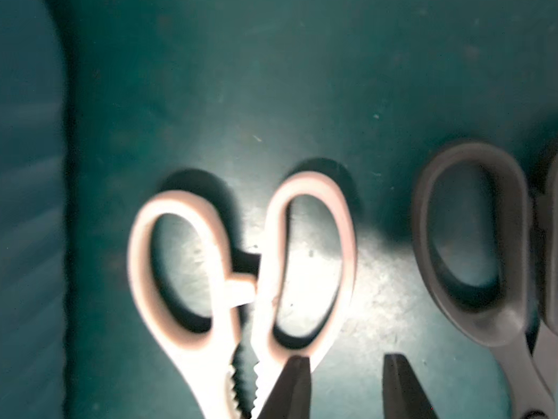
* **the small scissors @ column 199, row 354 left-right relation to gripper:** left
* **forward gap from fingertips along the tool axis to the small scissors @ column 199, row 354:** 3 cm
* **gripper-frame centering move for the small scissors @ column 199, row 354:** 5 cm to the left, then 2 cm down
